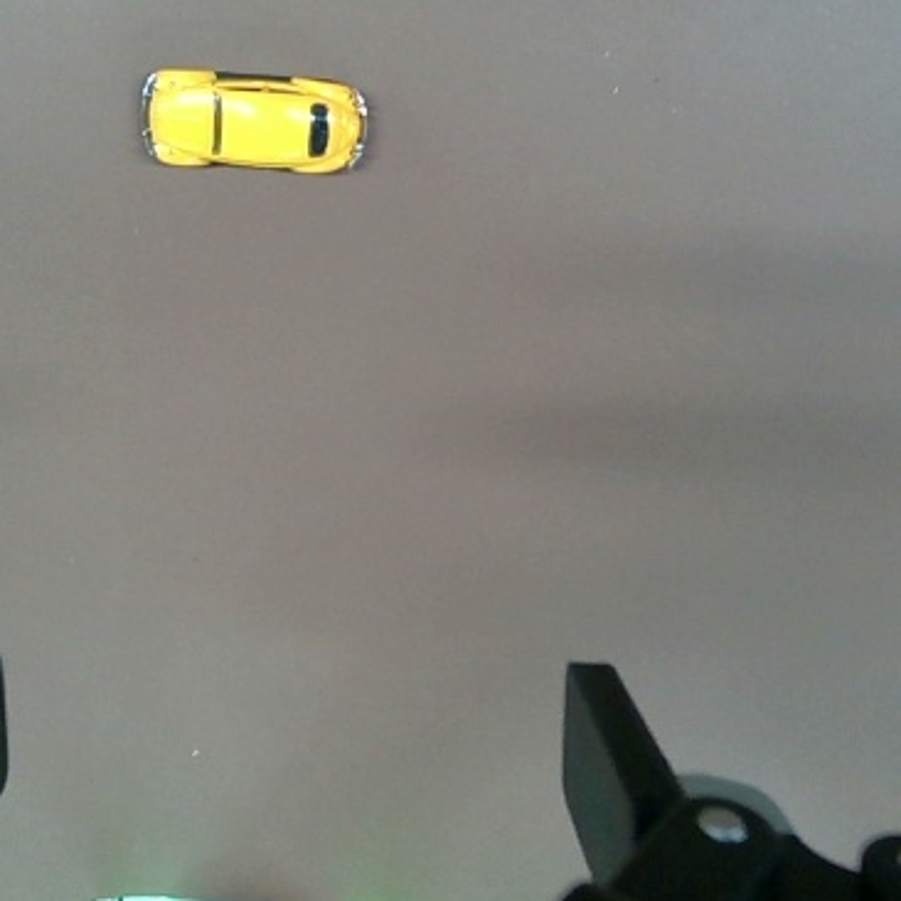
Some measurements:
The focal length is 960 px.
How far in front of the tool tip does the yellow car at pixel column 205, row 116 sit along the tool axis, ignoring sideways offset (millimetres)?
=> Along where the gripper points, the separation between its tips and the yellow car at pixel column 205, row 116 is 316 mm.
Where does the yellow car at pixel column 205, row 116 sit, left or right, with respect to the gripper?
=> To grasp the yellow car at pixel column 205, row 116, the jaws have to slide left.
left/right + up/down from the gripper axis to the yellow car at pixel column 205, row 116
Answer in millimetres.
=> The in-plane displacement from the gripper axis to the yellow car at pixel column 205, row 116 amounts to 59 mm to the left and 130 mm up.
